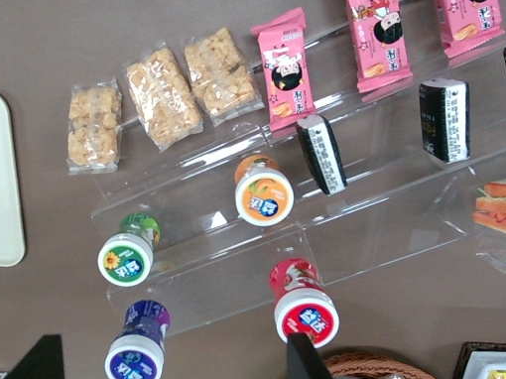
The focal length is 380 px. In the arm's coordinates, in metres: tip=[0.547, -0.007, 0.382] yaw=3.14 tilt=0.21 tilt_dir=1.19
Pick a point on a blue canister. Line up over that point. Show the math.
Blue canister: at (135, 358)
Spot straight below the gripper: (218, 155)
Offset right in the picture: about -0.071 m
Offset up in the picture: about -0.148 m
Picture right, in the arm's axes = (cos(yaw), sin(yaw)) = (cos(3.14), sin(3.14)) = (-1.000, 0.002)
Picture up, in the arm's axes = (-sin(yaw), cos(yaw)) = (-0.002, -1.000)
Move = offset right * picture right + offset up * picture up = -0.071 * (-1.000, 0.002) + (-0.148) * (-0.002, -1.000) = (0.071, 0.148) m
Goal = tip + move = (0.547, -0.007) + (0.071, 0.148) = (0.618, 0.141) m
Distance to move = sqrt(0.071^2 + 0.148^2) = 0.164 m
Lined up to begin with (within 0.02 m)? 0.164 >= 0.02, so no
